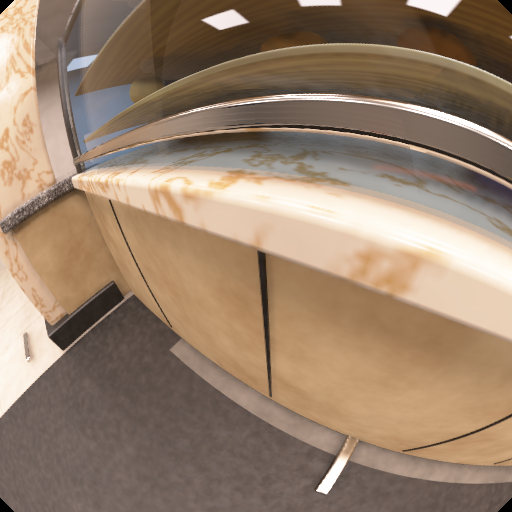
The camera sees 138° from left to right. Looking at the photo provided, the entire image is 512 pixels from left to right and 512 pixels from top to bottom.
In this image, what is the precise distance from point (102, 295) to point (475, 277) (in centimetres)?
163.9

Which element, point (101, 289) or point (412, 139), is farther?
point (101, 289)

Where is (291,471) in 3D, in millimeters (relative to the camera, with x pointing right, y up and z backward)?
(139, -847, -517)

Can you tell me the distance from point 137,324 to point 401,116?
1.46 meters

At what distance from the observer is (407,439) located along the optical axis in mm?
368

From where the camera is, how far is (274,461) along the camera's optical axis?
0.56 m

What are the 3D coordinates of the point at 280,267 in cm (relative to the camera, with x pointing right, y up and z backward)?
(3.4, -1.6, -29.2)

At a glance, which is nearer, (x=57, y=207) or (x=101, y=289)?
(x=57, y=207)

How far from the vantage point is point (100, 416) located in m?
0.66

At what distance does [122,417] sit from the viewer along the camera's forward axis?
680mm

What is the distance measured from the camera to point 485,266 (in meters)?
0.09

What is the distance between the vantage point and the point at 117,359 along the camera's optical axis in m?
0.95

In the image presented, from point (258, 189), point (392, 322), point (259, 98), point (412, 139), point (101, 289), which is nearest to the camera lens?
point (412, 139)

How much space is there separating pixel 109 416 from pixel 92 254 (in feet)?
3.16

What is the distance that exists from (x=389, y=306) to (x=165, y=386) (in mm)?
1055

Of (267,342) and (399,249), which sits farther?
(267,342)

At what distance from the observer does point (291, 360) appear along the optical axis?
0.44m

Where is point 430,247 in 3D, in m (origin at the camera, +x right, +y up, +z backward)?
(0.126, 0.006, -0.117)

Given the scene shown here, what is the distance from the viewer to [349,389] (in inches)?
14.66

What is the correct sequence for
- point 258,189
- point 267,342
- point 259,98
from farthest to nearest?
point 267,342 → point 258,189 → point 259,98

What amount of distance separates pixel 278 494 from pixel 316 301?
86.3cm

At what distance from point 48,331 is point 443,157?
70.26 inches

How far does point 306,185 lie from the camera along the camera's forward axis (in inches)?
7.90
